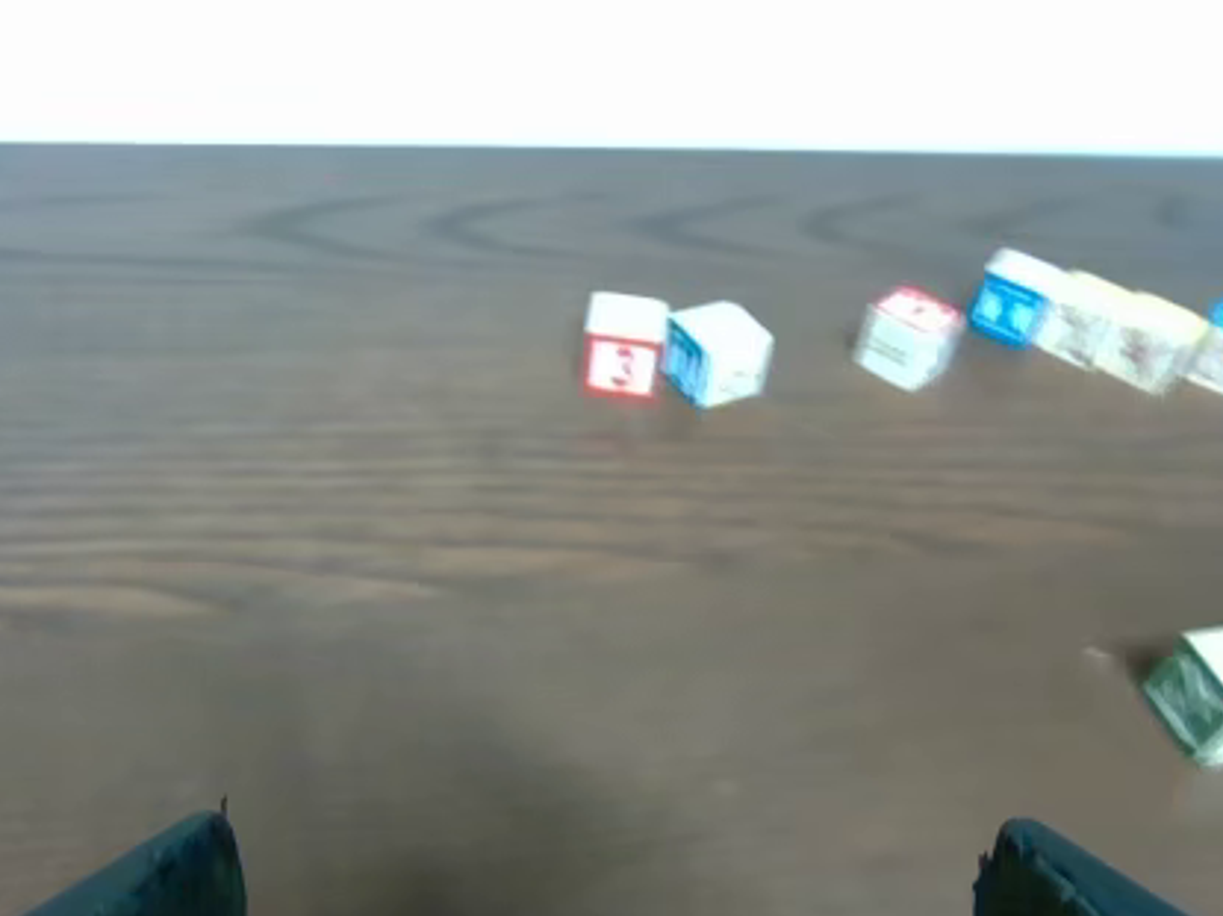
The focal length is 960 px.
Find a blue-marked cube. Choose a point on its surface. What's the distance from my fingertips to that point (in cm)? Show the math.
Where the fingertips would meet: pixel (604, 867), depth ~ 9.5 cm
Blue-marked cube: pixel (1015, 296), depth ~ 44.6 cm
Ahead = object depth - fingertip depth = 44.6 - 9.5 = 35.1 cm
Right of the fingertips ~ 18.8 cm
Down from the fingertips ~ -14.3 cm
Straight-line distance = sqrt(ahead**2 + right**2 + down**2) = sqrt(35.1**2 + 18.8**2 + (-14.3)**2) = 42.3 cm
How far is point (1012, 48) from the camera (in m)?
0.580
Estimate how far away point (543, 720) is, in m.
0.286
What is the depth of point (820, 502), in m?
0.366
